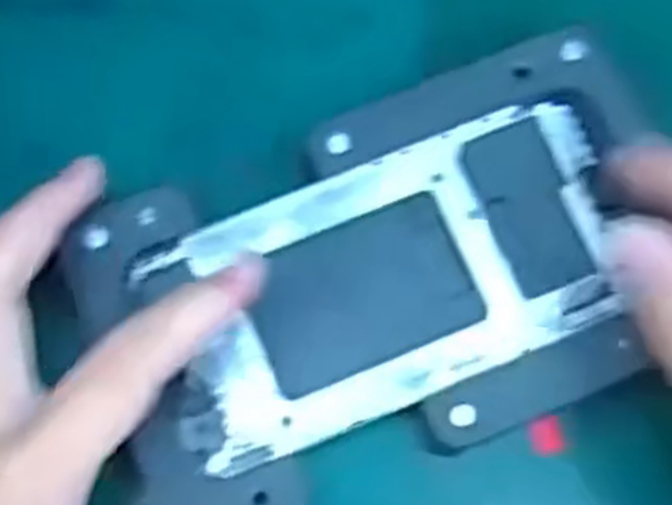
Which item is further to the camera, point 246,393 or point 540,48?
point 540,48

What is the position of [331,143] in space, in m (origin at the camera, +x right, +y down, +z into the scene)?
(-0.001, -0.035, 0.341)

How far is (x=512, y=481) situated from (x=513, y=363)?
4.8 cm

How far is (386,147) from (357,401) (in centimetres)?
8.2

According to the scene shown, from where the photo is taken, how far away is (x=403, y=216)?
343 millimetres

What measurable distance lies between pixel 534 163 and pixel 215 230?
10.4 cm

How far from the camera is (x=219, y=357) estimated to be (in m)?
0.329

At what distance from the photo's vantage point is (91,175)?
317mm

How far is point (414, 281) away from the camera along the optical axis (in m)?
0.337

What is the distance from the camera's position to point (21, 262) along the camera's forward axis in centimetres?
29.1

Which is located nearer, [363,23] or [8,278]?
[8,278]

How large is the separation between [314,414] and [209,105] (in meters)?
0.115

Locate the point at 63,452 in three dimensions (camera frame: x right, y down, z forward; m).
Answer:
(-0.071, 0.052, 0.276)

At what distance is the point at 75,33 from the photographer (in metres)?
0.373

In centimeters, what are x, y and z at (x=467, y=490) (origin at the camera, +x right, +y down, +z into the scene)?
(4.3, 7.8, 34.9)

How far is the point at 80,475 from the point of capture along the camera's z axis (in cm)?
27.8

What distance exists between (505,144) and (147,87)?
0.123 meters

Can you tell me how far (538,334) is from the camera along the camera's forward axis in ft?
1.078

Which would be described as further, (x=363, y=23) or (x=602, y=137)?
(x=363, y=23)

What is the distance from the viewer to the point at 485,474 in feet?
1.149

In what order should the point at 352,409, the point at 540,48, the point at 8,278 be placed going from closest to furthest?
the point at 8,278, the point at 352,409, the point at 540,48

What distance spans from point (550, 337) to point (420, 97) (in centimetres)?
8.8

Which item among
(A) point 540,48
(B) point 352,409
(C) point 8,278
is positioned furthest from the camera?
(A) point 540,48
